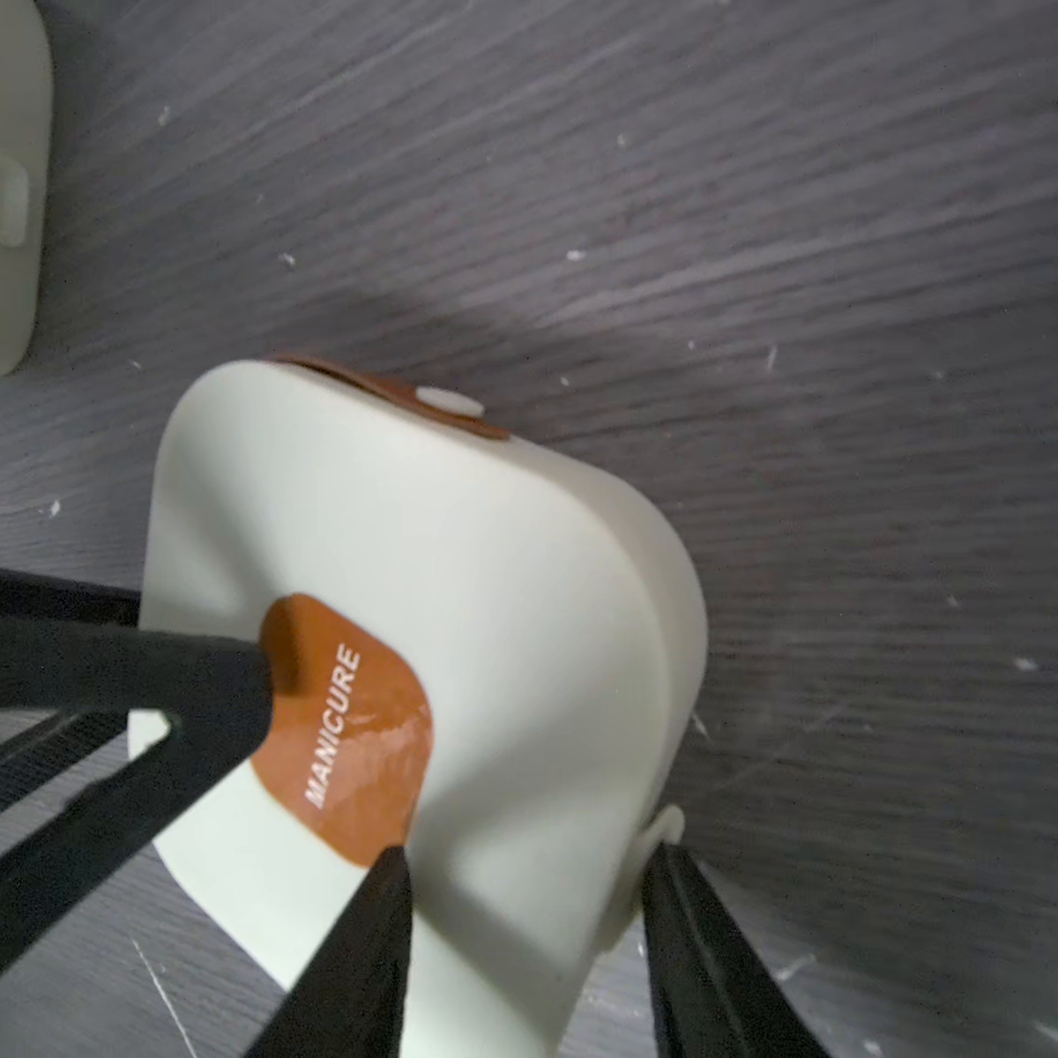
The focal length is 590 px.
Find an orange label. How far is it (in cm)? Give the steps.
Pixel: (340, 758)
Edge pixels: (335, 849), (351, 622)
Span in the image = sqrt((351 - 335)**2 + (849 - 622)**2) = 228 px
Physical span ~ 3.7 cm
Depth = focal length * physical span / span in the image = 590 * 3.7 / 228 = 9.6 cm
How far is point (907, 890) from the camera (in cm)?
8.9
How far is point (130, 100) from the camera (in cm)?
14.7
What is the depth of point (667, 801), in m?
0.104
